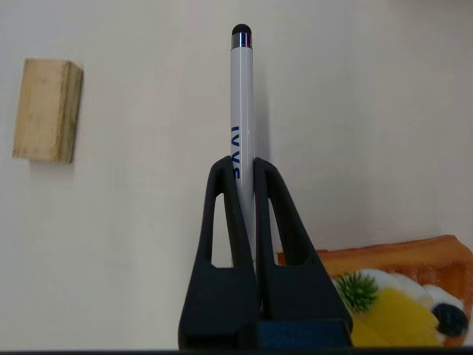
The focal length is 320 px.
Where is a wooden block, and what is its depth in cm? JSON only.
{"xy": [51, 77], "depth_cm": 18.1}
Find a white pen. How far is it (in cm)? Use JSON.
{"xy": [242, 99], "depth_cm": 12.0}
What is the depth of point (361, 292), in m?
0.13
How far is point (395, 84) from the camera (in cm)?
17.5
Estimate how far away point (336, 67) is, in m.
0.18
